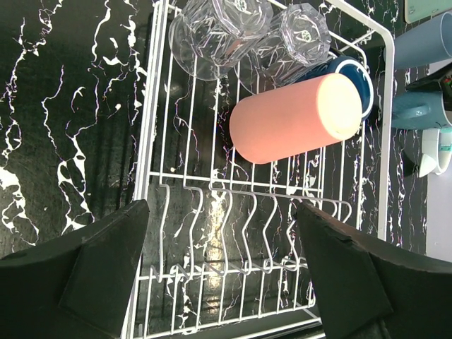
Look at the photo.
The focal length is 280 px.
1. In the camera's view, which way, left or right, should the salmon-pink tumbler be pushed to move it toward the gripper?
A) right
B) left
B
2. When the salmon-pink tumbler is dragged toward the photo's centre, which side of it leads, left or right?
A) left
B) right
A
3. Suppose the right side of the image were blacked out. Would the navy mug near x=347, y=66 be hidden?
A) yes
B) no
A
4. To get the navy mug out of the picture by the longest sideways route, do I slide it left or right?
A) right
B) left
B
